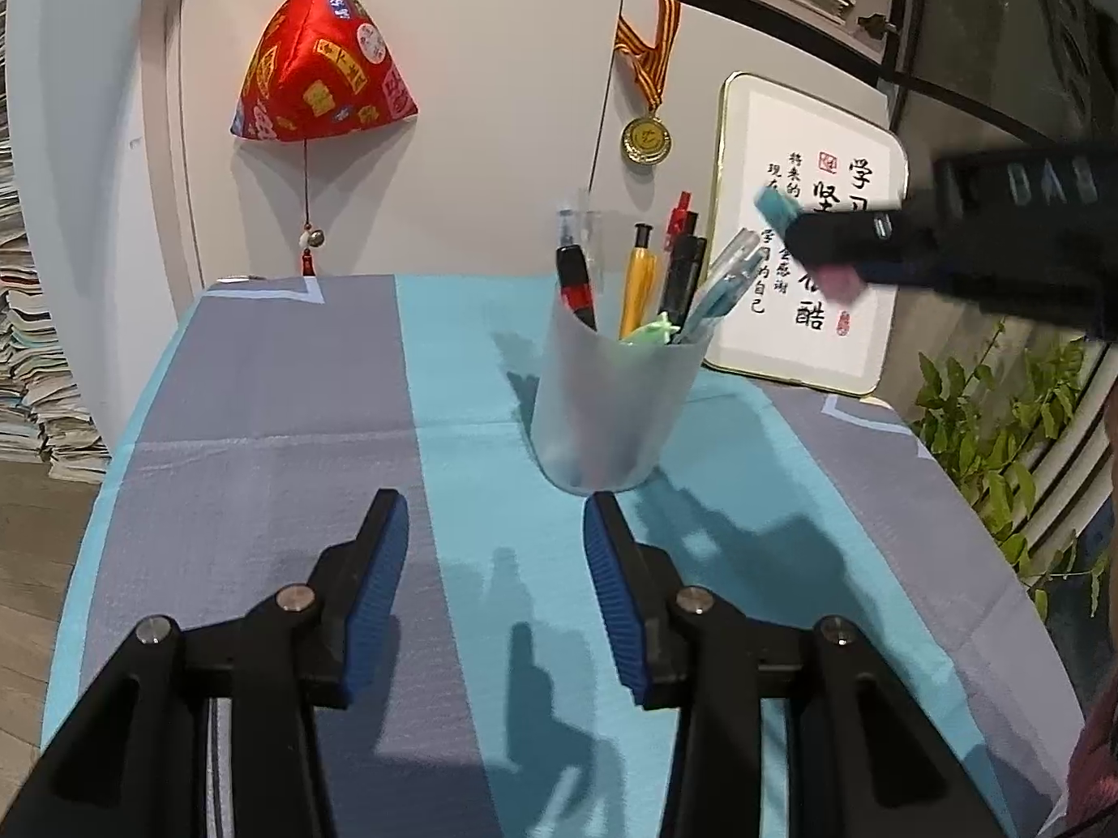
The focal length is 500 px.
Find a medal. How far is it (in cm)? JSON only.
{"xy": [645, 139], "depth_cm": 56.1}
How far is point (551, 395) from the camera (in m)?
0.237
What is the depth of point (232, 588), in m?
0.177
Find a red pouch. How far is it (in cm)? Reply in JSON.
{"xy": [321, 74], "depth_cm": 34.6}
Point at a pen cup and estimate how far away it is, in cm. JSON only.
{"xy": [610, 399], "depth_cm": 21.2}
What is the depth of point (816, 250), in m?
0.125
